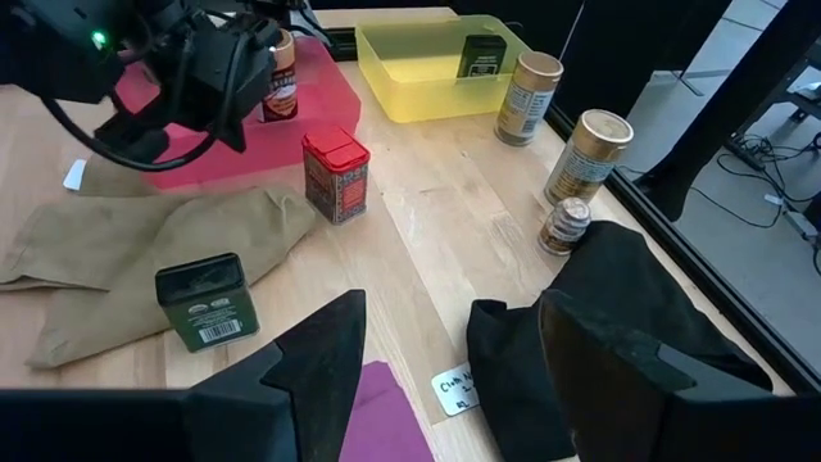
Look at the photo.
Q1. Which is the farther of the tan cylinder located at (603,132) and the white card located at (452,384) from the gripper's fingertips? Answer in JSON.
A1. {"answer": "tan cylinder"}

Q2. With respect to the tan cylinder located at (603,132), what is the relative position of the purple cloth located at (382,436) along the camera's left/right, up/down and forward/back axes? Use cm. Use signs: + is right and down and forward. Answer in JSON.
A2. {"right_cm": -22.5, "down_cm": 25.2, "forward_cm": -14.9}

Q3. Toward the red box located at (338,158): must the tan cylinder shift left or right in the frame? Answer in JSON.
A3. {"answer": "left"}

